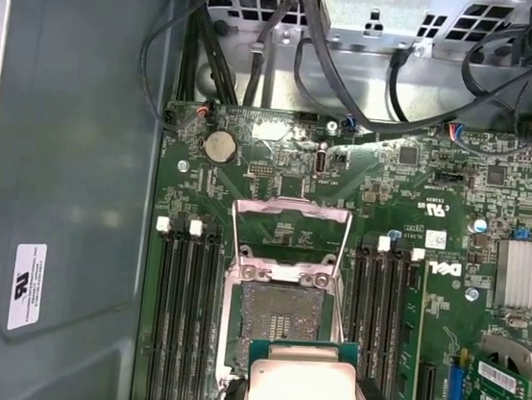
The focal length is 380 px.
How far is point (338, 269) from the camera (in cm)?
24.3
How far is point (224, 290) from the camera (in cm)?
24.4
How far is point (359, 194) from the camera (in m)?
0.25
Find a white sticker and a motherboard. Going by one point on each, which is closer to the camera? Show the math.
White sticker: pixel (26, 292), depth ≈ 13.8 cm
Motherboard: pixel (303, 226), depth ≈ 24.7 cm
Compare the depths: 13.8 < 24.7
Closer: white sticker
